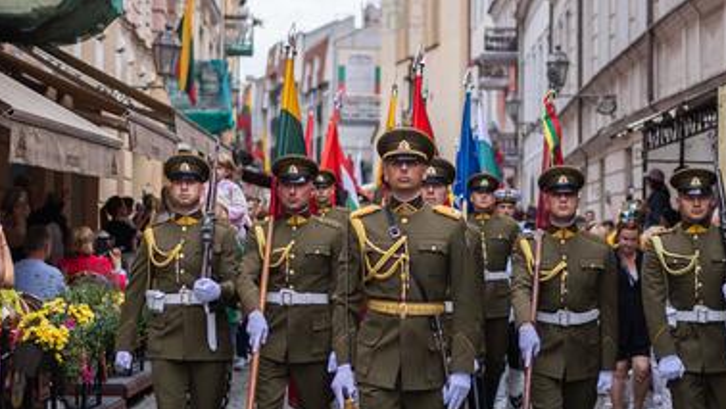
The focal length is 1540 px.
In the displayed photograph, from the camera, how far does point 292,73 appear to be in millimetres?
12433

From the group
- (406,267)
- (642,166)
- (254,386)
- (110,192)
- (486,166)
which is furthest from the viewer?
(110,192)

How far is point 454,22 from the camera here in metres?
70.7

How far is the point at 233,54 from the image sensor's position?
191 feet

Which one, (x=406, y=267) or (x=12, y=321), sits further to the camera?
(x=12, y=321)

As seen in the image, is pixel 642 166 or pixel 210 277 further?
pixel 642 166

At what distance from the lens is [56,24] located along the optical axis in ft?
53.3

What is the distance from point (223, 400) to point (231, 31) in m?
55.8

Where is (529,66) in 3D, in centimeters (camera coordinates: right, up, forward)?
(534, 443, 4965)

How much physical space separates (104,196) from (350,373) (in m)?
20.4

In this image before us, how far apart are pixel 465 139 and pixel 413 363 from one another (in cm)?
771

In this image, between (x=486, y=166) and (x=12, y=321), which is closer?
(x=12, y=321)

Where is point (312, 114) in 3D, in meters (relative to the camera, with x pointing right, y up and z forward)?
(-0.65, 1.15, 19.86)

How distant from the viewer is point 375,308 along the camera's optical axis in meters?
6.93

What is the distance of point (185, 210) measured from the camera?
28.8ft

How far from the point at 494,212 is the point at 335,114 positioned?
364 centimetres

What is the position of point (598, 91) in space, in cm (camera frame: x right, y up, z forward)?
(485, 233, 3179)

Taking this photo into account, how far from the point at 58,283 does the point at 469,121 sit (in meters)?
4.44

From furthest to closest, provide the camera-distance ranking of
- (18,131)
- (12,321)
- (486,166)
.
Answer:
(486,166), (18,131), (12,321)

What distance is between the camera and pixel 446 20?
233 ft

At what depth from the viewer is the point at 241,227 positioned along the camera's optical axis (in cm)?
1504

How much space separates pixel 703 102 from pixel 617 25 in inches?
527

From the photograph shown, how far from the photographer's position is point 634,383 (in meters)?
13.0
